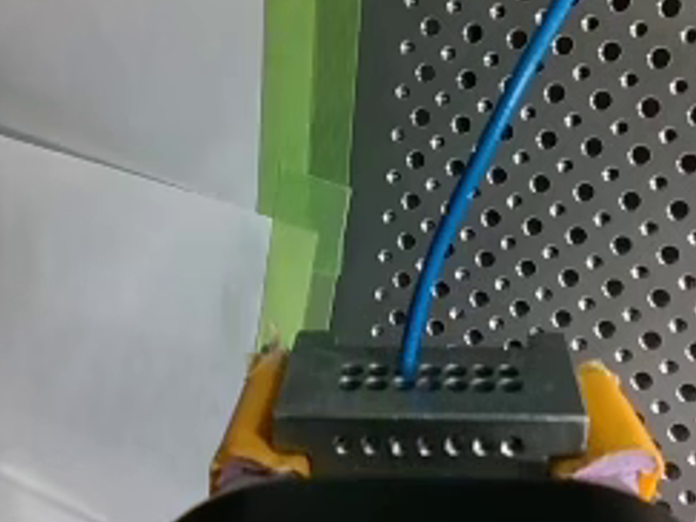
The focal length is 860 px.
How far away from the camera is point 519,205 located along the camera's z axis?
386 mm

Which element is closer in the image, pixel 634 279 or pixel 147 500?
pixel 634 279

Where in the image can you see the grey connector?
[431,397]

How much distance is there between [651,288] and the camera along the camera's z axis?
370mm

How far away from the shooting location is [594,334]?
0.387 metres

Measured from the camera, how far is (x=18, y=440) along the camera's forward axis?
60.3cm

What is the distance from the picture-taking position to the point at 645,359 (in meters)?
0.379

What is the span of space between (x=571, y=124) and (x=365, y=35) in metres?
0.104

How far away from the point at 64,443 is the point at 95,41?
26.2cm

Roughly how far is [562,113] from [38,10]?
292 mm

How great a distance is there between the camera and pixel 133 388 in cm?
53.1

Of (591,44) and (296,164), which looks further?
(296,164)

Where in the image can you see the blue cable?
[491, 144]

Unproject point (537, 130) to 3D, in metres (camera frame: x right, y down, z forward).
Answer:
(0.083, -0.057, 0.374)

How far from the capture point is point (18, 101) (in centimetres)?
51.0

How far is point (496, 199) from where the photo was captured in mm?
390

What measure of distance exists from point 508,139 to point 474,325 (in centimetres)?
9.2

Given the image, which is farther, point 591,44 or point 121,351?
point 121,351

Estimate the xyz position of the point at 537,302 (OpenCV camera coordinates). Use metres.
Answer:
(0.088, 0.019, 0.394)
